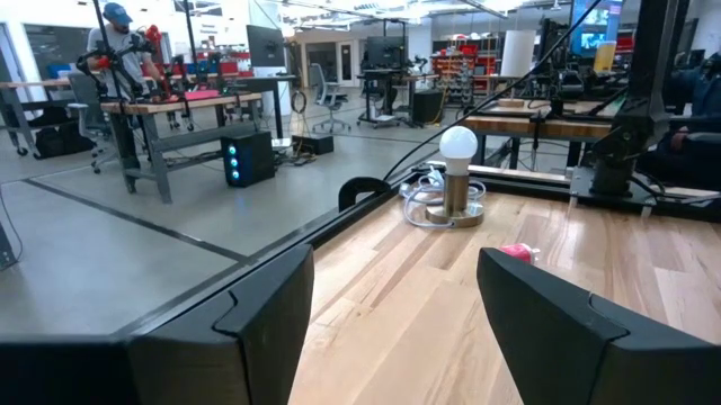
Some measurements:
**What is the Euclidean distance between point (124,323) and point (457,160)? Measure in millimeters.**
1621 millimeters.

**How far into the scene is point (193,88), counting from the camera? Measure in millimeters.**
2870 millimeters.

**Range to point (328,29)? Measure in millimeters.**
4837 millimeters.

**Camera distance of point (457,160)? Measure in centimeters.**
57.3 centimeters.

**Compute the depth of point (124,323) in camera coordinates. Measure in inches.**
60.7 inches.

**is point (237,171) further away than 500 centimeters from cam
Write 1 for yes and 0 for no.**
0

